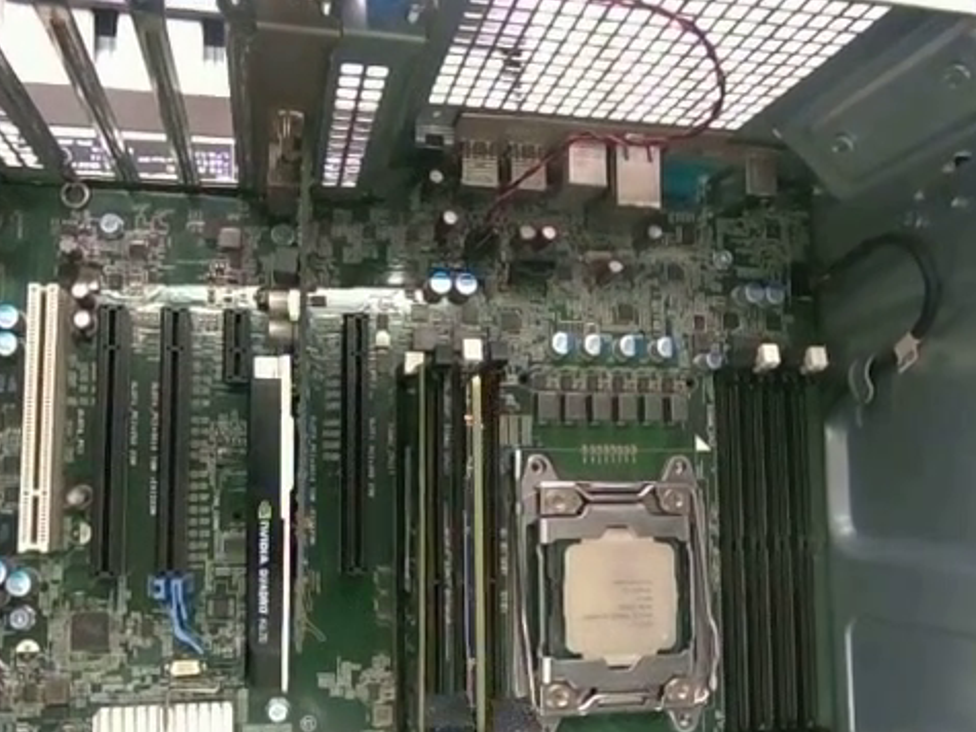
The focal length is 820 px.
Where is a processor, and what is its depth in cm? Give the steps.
Position in the image: (621, 599)
Edges: (621, 529), (621, 665)
Size in pixels = 665 - 529 = 136 px
True size ≈ 4.9 cm
Distance from the camera = focal length * true size / size in pixels = 820 * 4.9 / 136 = 29.5 cm
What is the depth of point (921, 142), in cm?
23.8
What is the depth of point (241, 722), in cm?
27.3
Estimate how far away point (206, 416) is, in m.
0.279
